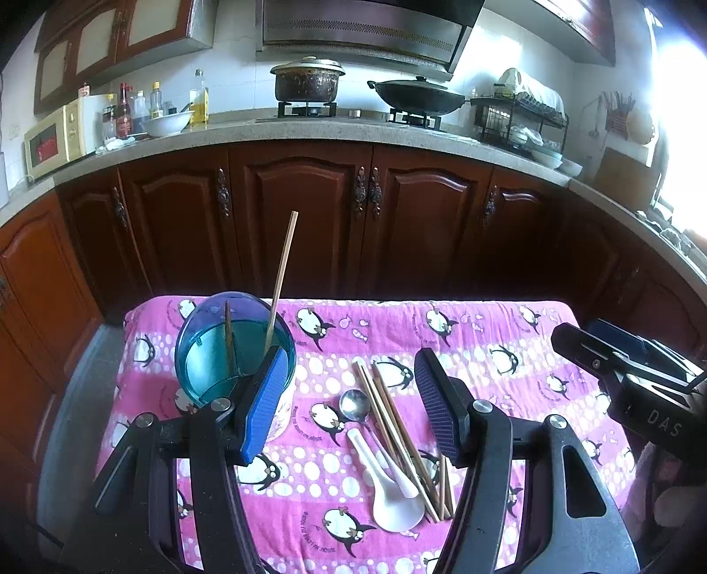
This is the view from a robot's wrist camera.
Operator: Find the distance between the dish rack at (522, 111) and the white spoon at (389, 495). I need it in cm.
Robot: Around 149.7cm.
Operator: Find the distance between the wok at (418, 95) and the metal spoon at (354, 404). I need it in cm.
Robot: Around 91.9cm.
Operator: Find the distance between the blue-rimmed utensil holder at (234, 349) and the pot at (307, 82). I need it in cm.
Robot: Around 80.0cm.
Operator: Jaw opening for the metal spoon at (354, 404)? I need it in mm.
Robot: About 41mm, judging by the image.
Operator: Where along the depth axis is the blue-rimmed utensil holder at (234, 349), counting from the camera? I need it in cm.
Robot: 27.1cm, roughly.
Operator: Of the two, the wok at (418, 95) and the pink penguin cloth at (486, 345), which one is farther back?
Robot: The wok is deeper.
